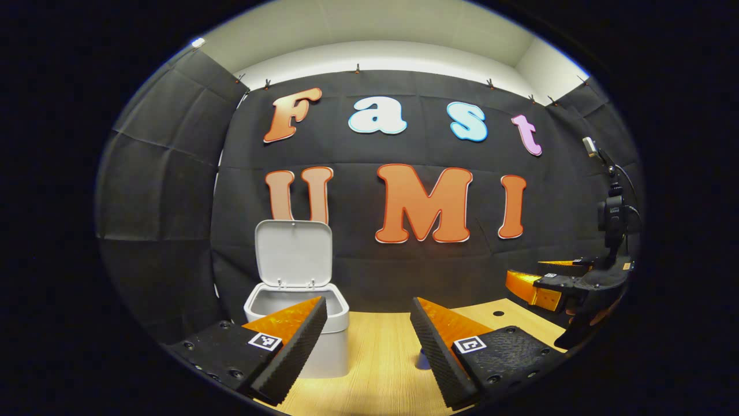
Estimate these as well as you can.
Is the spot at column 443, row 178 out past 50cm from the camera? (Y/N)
Y
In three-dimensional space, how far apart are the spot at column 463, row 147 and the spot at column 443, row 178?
20.4cm
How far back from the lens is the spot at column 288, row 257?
46.2cm
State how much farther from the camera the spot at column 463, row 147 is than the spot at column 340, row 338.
36.4cm
